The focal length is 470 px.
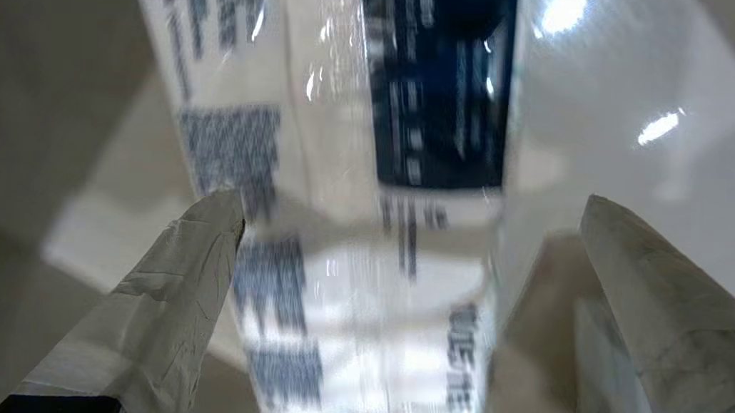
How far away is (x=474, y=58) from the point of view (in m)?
0.122

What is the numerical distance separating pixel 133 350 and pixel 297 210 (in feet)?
0.228

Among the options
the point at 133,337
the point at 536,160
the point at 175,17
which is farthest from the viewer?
the point at 536,160

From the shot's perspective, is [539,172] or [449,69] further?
[539,172]

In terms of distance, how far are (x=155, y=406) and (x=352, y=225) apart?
3.09 inches

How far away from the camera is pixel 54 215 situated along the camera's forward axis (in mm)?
197

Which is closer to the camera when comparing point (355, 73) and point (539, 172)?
point (355, 73)

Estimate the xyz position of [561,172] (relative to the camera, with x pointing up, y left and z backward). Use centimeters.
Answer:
(1.3, -7.4, -17.6)

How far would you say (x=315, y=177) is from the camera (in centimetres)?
14.0

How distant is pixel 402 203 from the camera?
0.142 meters

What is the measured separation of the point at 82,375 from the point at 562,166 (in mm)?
162

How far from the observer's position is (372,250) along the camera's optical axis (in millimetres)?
150

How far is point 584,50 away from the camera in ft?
0.506

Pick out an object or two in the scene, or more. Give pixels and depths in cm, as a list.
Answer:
- tissue pack [357,311]: 15.8 cm

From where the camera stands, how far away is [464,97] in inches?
4.97

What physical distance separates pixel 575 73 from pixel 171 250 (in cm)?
13.8

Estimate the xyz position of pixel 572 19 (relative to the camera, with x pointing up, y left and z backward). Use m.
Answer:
(0.060, -0.066, -0.150)

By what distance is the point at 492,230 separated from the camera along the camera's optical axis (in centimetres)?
14.3
